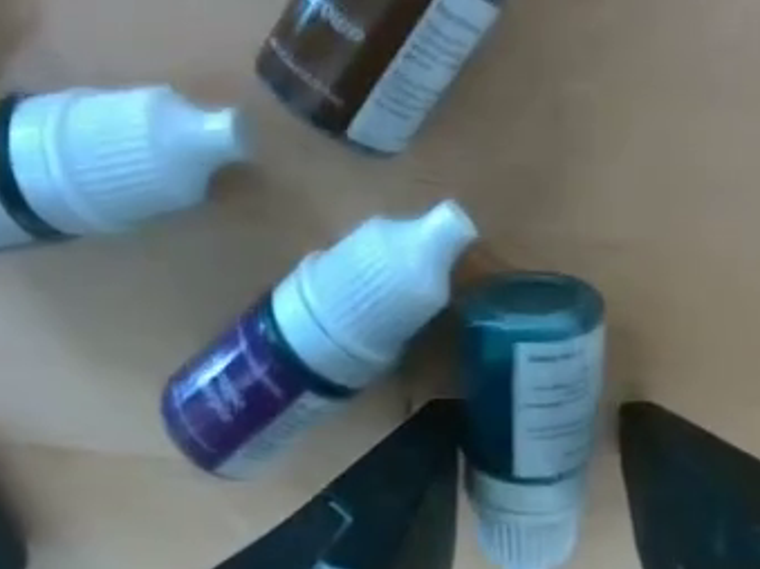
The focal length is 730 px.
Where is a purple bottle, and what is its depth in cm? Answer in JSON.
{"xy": [279, 352], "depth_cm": 8.8}
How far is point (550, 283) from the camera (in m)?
0.09
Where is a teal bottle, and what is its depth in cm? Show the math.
Pixel: (532, 372)
Edges: (467, 432), (595, 432)
Size in the image = 595 − 467 = 128 px
True size ≈ 1.7 cm
Distance = focal length × true size / size in the image = 730 × 1.7 / 128 = 9.7 cm
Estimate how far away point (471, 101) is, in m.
0.09
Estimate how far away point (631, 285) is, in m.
0.10
